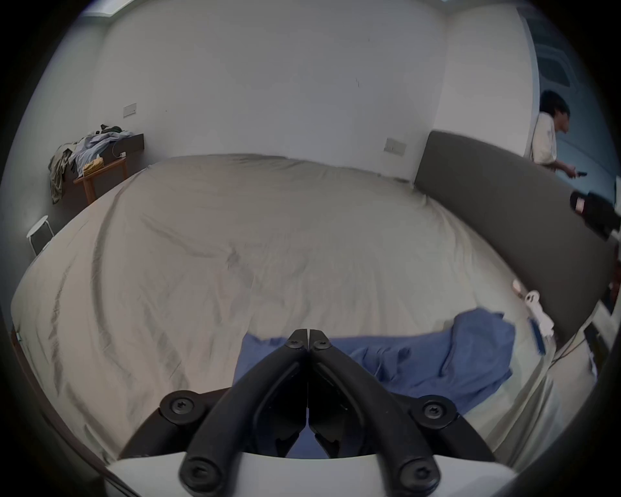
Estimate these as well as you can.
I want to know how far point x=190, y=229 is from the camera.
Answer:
about 38.3 cm
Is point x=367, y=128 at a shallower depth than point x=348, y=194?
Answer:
no
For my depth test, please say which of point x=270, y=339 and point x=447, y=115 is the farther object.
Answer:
point x=447, y=115
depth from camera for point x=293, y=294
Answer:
about 29.1 cm
